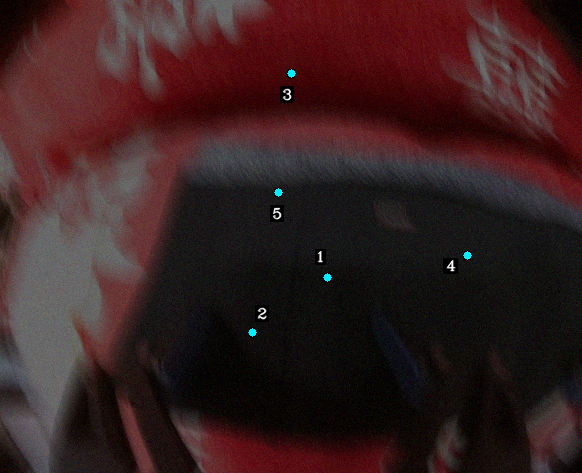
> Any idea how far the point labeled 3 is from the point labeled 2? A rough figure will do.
193 millimeters.
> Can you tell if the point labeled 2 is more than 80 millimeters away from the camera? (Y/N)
Y.
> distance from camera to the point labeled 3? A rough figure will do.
147 millimeters.
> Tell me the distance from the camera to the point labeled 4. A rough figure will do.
111 millimeters.
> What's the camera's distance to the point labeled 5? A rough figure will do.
127 millimeters.
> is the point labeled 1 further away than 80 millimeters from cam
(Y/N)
Y.
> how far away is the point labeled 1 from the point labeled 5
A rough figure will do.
56 millimeters.
